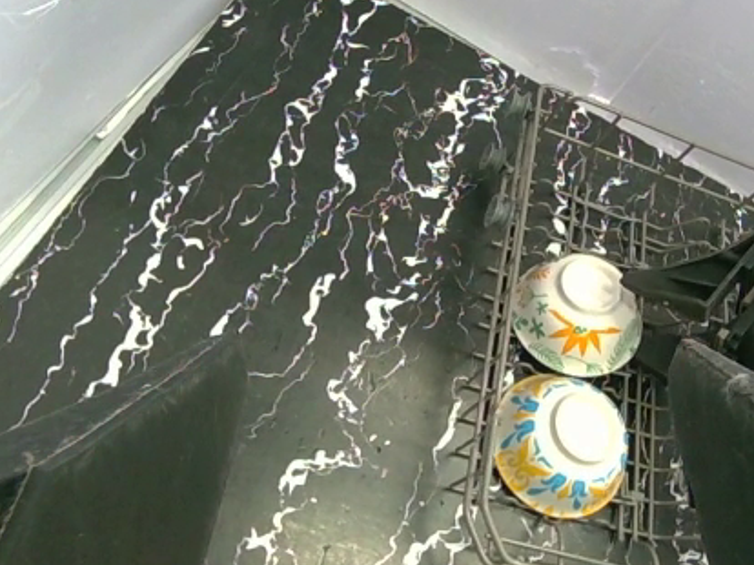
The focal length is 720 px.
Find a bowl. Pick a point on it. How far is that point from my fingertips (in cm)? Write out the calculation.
Where the fingertips would meet: at (455, 352), depth ≈ 14.9 cm
Bowl: at (560, 434), depth ≈ 54.5 cm
Forward = object depth - fingertip depth = 54.5 - 14.9 = 39.6 cm
Right of the fingertips ≈ 7.5 cm
Down from the fingertips ≈ 11.3 cm
Straight-line distance = sqrt(forward^2 + right^2 + down^2) = sqrt(39.6^2 + 7.5^2 + 11.3^2) = 41.9 cm
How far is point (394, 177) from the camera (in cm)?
67.5
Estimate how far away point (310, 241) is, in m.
0.614
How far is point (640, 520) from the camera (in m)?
0.606
